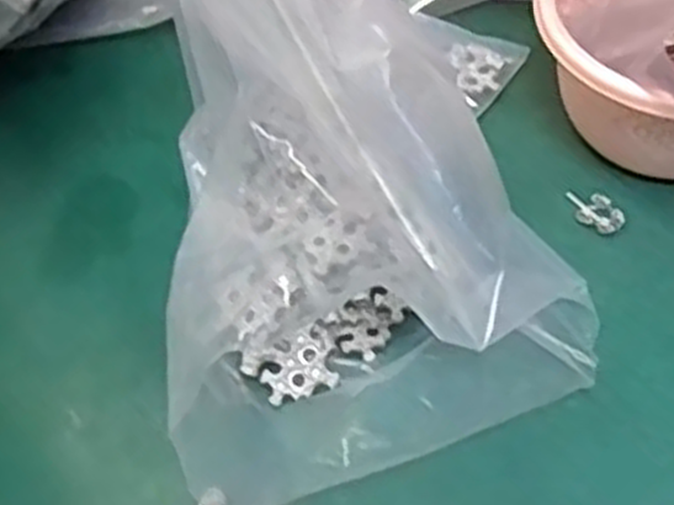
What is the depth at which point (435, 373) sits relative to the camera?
44.7 cm

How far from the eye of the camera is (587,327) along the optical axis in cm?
47.1

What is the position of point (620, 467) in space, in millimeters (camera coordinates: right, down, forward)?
(123, 93, 435)

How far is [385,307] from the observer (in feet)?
1.55

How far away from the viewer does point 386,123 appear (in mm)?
414

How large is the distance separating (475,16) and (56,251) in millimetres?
297

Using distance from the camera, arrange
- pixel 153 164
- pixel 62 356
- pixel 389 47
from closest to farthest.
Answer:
pixel 389 47 → pixel 62 356 → pixel 153 164

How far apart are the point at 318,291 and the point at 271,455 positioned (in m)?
0.08

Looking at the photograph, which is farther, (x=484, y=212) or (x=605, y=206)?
(x=605, y=206)

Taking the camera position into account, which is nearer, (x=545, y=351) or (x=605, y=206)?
(x=545, y=351)

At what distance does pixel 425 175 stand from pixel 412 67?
48 mm

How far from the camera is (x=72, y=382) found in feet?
1.59

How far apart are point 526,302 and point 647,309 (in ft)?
0.23

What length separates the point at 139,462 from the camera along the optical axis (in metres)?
0.45

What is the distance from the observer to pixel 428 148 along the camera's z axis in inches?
16.45

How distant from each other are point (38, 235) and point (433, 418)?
0.24 metres

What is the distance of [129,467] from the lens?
1.480 ft

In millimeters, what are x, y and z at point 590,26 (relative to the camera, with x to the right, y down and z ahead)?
(140, -125, 533)

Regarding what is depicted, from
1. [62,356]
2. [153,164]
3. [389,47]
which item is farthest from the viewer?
[153,164]

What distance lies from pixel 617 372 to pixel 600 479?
53 millimetres

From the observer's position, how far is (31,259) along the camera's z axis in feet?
1.72

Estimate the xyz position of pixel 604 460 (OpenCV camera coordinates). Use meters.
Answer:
(0.117, 0.090, 0.437)
